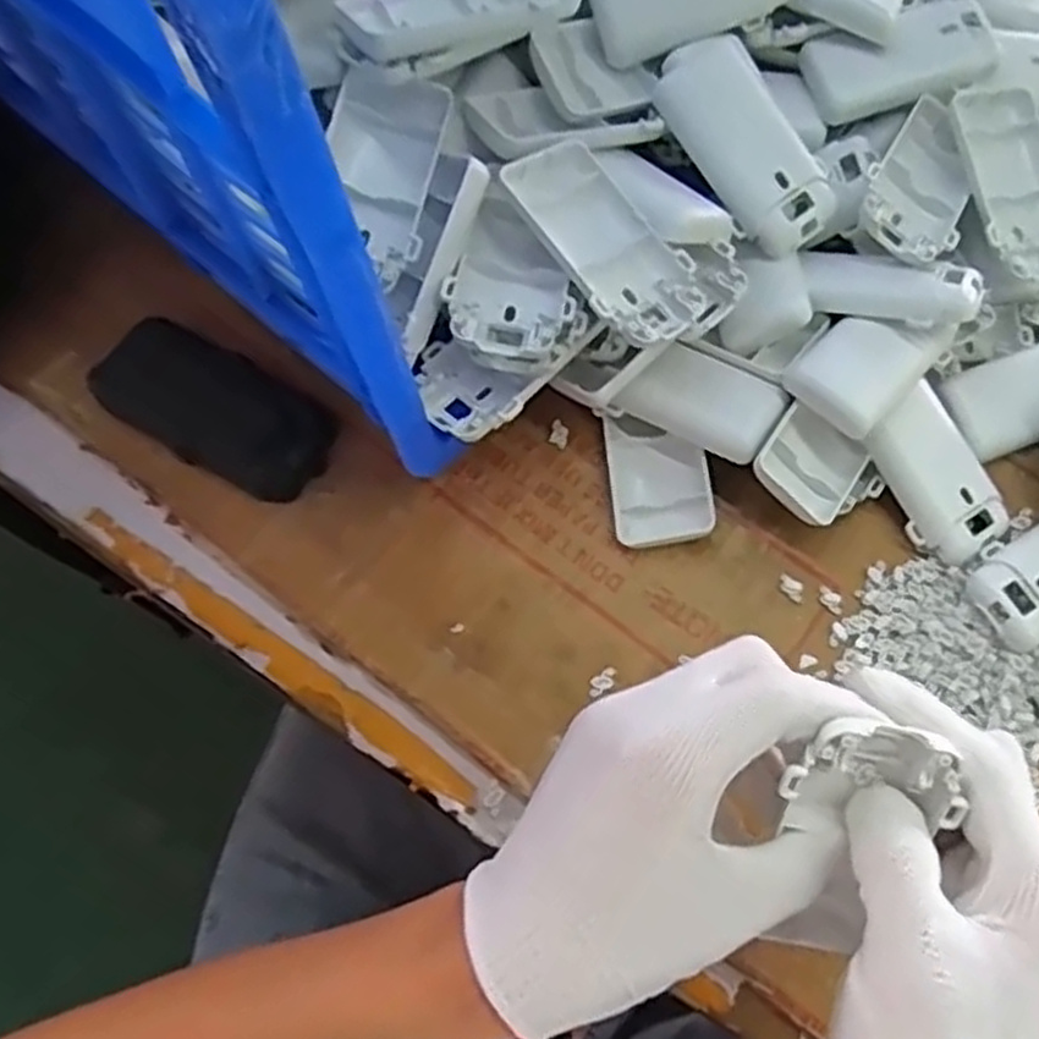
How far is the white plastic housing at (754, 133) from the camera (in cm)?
42.1
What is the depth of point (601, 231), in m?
0.370
